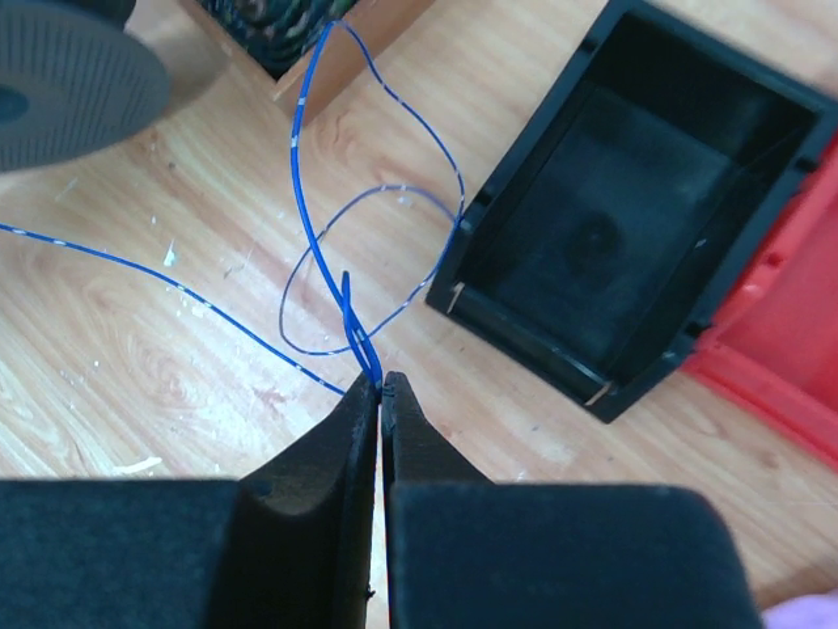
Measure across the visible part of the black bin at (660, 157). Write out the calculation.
Physical span: about 18.1 cm
Edge pixels: (522, 363), (735, 50)
Apparent span = sqrt((735 - 522)^2 + (363 - 50)^2) = 379 px
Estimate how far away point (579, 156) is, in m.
0.340
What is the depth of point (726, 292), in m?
0.251
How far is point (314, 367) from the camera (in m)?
0.355
